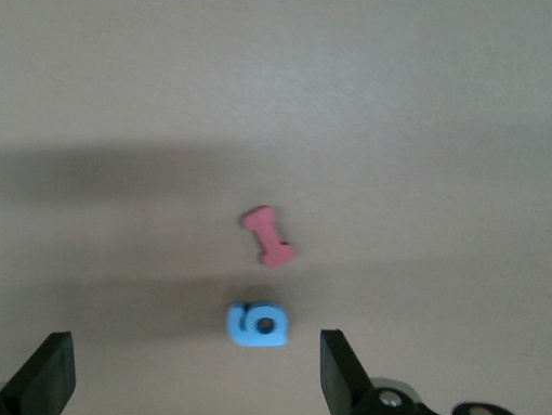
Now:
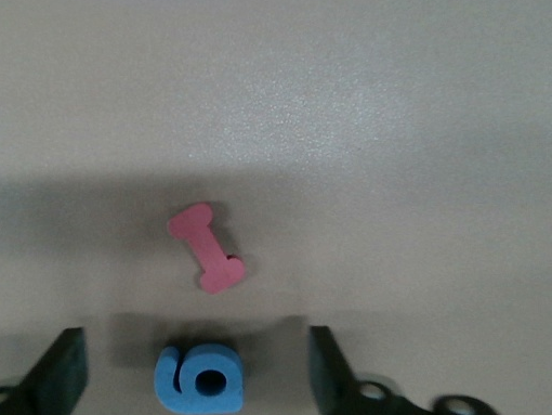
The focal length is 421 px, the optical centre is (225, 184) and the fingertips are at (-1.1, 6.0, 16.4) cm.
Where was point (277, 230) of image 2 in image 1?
[318, 219]
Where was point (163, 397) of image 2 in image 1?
[233, 334]
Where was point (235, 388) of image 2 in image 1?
[282, 330]
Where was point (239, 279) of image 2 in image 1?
[290, 257]
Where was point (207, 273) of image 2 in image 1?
[268, 254]
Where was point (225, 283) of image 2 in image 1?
[280, 260]
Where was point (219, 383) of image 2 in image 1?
[271, 326]
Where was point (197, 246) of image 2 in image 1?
[262, 236]
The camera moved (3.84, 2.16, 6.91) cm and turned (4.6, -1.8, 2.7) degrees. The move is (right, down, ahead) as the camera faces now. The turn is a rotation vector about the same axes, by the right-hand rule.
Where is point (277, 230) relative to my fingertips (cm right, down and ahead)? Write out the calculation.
Match in image 1: (318, 219)
Lens distortion: small
Corrected for the turn = (318, 219) rotated by (-4.6, 1.8, -2.7) degrees = (335, 249)
Disparity in x = 335 − 277 = 58 px
Pixels from centre = 335 − 225 = 110 px
Depth = (focal length × move right − pixels from centre × move ahead) / disparity = (421 × 3.84 − 110 × 6.91) / 58 = (1616.64 − 760.1) / 58 = 856.54 / 58 = 14.8 cm
Right of the camera = (x − centre x) × depth / focal length = (277 − 225) × 14.8 / 421 = 1.8 cm
Down from the camera = (y − centre y) × depth / focal length = (230 − 184) × 14.8 / 421 = 1.6 cm
From the fingertips = (right, down, depth) − fingertips = (1.8, 1.6, 14.8) − (-1.1, 6.0, 16.4) = (2.9, -4.4, -1.6) cm
Would the fingertips close on that exact spot? no
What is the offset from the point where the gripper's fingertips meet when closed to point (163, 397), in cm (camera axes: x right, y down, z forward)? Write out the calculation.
Match in image 1: (233, 334)
Lens distortion: small
Corrected for the turn = (233, 334) rotated by (-4.6, 1.8, -2.7) degrees = (255, 373)
Disparity in x = 255 − 163 = 92 px
Pixels from centre = 255 − 225 = 30 px
Depth = (focal length × move right − pixels from centre × move ahead) / disparity = (421 × 3.84 − 30 × 6.91) / 92 = (1616.64 − 207.3) / 92 = 1409.34 / 92 = 15.3 cm
Right of the camera = (x − centre x) × depth / focal length = (163 − 225) × 15.3 / 421 = -2.3 cm
Down from the camera = (y − centre y) × depth / focal length = (397 − 184) × 15.3 / 421 = 7.7 cm
From the fingertips = (right, down, depth) − fingertips = (-2.3, 7.7, 15.3) − (-1.1, 6.0, 16.4) = (-1.2, 1.7, -1.1) cm
Would the fingertips close on that exact spot? maybe
